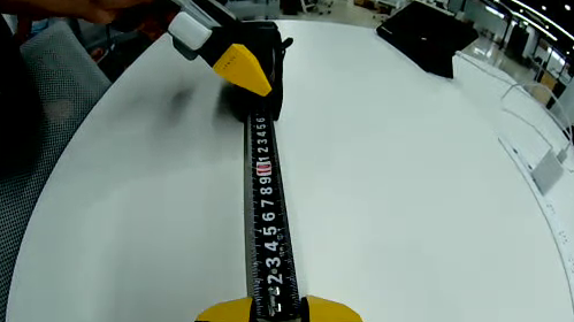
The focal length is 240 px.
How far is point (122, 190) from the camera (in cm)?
17.5
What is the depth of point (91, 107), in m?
0.28
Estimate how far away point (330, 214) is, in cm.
16.9
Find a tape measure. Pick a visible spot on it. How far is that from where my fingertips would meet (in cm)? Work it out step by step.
Where the fingertips would meet: pixel (286, 289), depth ≈ 12.5 cm
Tape measure: pixel (270, 265), depth ≈ 12.0 cm
Forward = object depth - fingertip depth = 12.0 - 12.5 = -0.5 cm
Right of the fingertips ≈ -0.8 cm
Down from the fingertips ≈ -1.7 cm
Straight-line distance = √(forward² + right² + down²) = √((-0.5)² + (-0.8)² + (-1.7)²) = 1.9 cm
